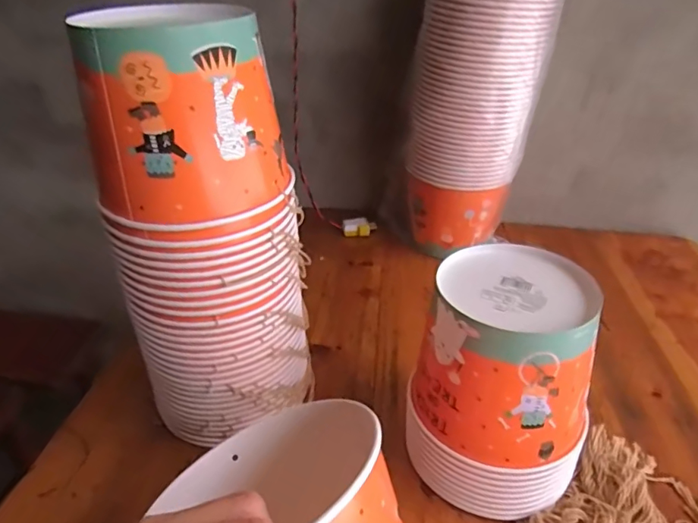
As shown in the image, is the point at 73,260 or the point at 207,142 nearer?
the point at 207,142

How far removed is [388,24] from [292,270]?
0.48 metres

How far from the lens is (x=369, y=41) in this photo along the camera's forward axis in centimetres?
76.4

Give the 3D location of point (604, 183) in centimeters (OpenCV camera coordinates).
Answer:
(44.1, -13.4, 84.1)

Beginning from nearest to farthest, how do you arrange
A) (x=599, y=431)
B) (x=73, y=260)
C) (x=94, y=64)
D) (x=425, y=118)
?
(x=94, y=64)
(x=599, y=431)
(x=425, y=118)
(x=73, y=260)

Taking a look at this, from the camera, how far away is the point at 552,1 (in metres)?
0.60

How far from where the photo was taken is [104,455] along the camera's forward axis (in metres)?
0.51

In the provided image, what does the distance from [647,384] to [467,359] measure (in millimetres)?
325

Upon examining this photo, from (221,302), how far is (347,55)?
0.52m

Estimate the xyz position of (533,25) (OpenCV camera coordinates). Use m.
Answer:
(0.230, -0.294, 0.607)

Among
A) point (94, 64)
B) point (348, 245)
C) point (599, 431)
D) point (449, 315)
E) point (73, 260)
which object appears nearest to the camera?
point (94, 64)

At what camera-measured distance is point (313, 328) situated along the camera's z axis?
0.64 m

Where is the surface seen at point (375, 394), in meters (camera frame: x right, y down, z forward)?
(0.030, 0.152, 0.564)

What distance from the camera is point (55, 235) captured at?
3.838 feet

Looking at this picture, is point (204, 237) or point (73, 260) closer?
point (204, 237)

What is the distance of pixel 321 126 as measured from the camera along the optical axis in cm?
83.0

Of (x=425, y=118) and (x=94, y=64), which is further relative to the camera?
(x=425, y=118)

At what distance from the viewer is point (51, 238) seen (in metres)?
1.17

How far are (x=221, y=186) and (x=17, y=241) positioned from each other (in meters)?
1.02

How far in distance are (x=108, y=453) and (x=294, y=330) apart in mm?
231

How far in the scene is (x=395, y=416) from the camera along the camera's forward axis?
21.15 inches

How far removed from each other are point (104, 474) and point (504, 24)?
0.67 metres

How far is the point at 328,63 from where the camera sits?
0.78 metres
